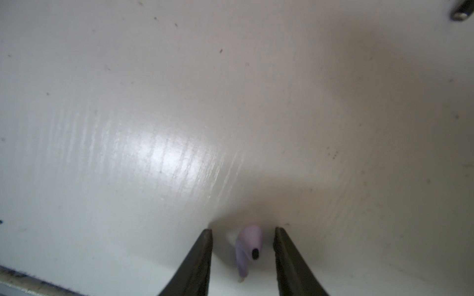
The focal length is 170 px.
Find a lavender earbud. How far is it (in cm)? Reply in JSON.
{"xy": [249, 242], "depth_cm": 9.1}
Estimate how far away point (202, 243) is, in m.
0.078
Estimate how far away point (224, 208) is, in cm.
9.6
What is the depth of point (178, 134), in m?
0.088
